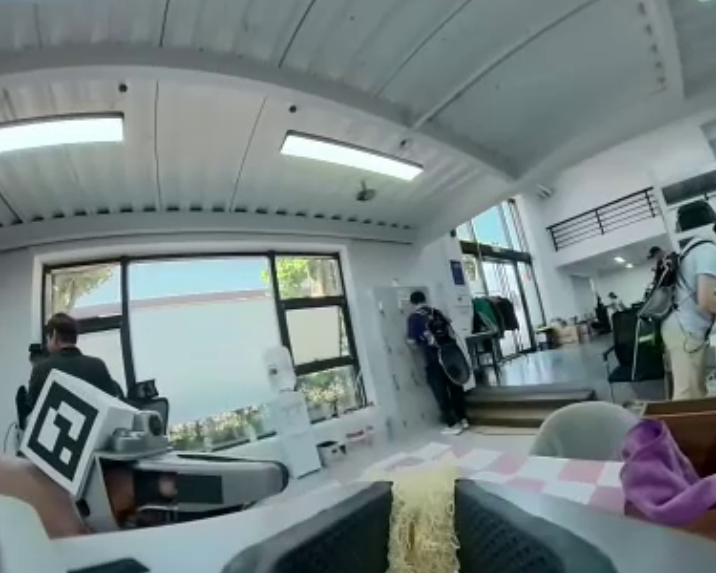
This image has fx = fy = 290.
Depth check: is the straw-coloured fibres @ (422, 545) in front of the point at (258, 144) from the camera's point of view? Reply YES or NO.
YES.
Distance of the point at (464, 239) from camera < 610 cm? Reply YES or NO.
YES.
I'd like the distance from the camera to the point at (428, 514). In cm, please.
8.1
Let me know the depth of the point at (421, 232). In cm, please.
430.2
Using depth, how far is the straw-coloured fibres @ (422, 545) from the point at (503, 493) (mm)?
37
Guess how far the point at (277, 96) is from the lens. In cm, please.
180.3
